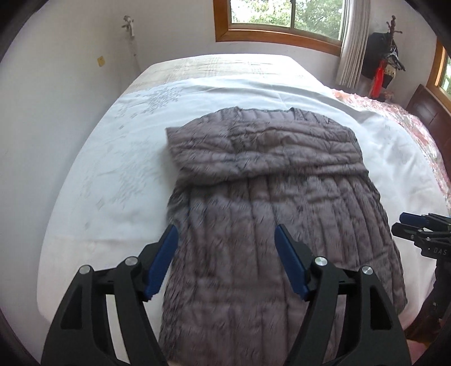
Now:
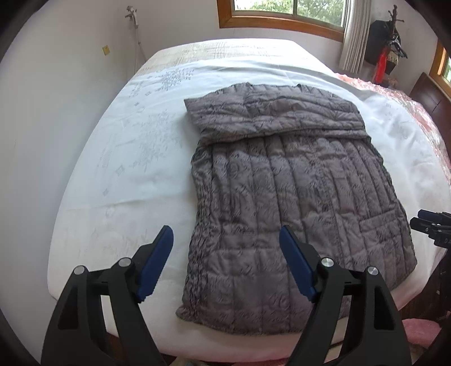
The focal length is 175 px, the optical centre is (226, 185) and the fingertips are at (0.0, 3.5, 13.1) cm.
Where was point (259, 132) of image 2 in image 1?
[242, 174]
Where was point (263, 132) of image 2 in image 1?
[247, 173]
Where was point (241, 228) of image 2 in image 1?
[215, 283]
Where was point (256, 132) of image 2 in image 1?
[238, 174]
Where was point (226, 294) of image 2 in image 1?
[199, 344]
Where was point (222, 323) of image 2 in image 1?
out of view
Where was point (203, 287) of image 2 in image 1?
[177, 336]
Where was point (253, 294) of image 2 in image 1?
[226, 345]
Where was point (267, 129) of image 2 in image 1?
[251, 170]
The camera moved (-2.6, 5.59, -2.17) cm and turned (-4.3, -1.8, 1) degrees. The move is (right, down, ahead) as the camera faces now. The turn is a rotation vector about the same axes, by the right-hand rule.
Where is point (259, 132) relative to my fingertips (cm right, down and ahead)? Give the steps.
In image 1: (242, 174)
Lens distortion: too large to triangulate
Depth by eye ~ 31.5 cm
Right of the camera ~ 6.2 cm
Down from the camera ~ -9.9 cm
From the fingertips = (right, down, depth) - fingertips = (6.2, -9.9, 31.5) - (0.0, 3.5, 13.1) = (6.2, -13.4, 18.4) cm
Between the fingers? no
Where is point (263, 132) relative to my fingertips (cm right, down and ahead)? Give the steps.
In image 1: (247, 173)
Lens distortion: too large to triangulate
Depth by eye ~ 31.7 cm
Right of the camera ~ 7.1 cm
Down from the camera ~ -10.1 cm
From the fingertips = (right, down, depth) - fingertips = (7.1, -10.1, 31.7) - (0.0, 3.5, 13.1) = (7.1, -13.6, 18.6) cm
Between the fingers? no
